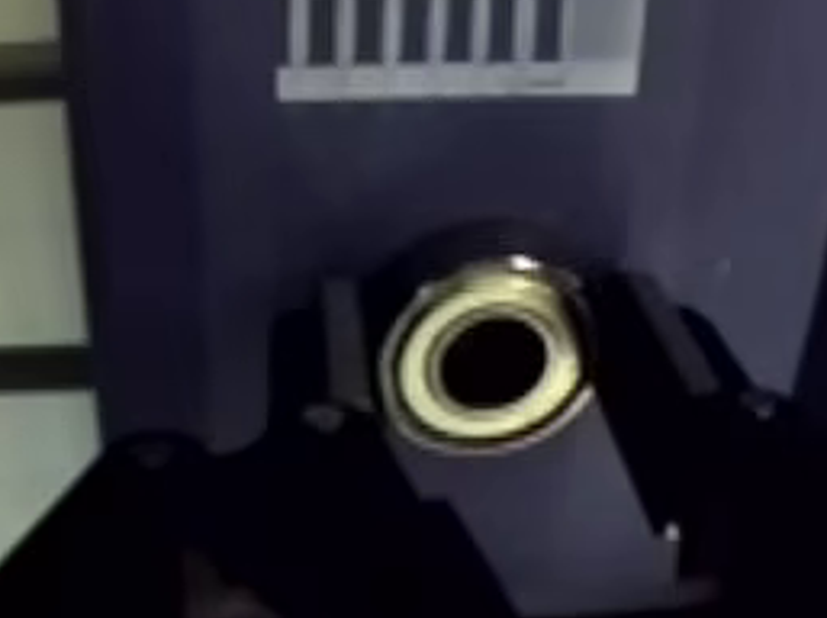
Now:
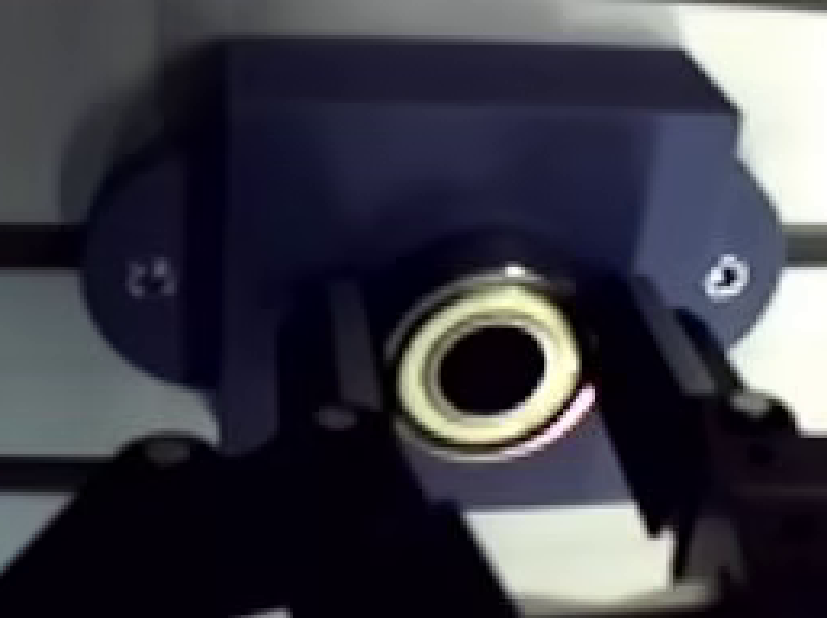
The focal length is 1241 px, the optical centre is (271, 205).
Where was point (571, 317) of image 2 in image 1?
moved
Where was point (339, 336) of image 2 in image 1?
on the gripper
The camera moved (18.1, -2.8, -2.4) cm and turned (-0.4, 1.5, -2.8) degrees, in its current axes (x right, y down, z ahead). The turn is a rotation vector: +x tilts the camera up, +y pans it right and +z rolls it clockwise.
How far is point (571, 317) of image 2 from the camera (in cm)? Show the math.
Match in image 1: it moved, so can't triangulate
Depth ~ 17.5 cm
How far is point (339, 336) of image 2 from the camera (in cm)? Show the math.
Match in image 1: it moves with the camera, so can't triangulate
Depth ~ 15.9 cm
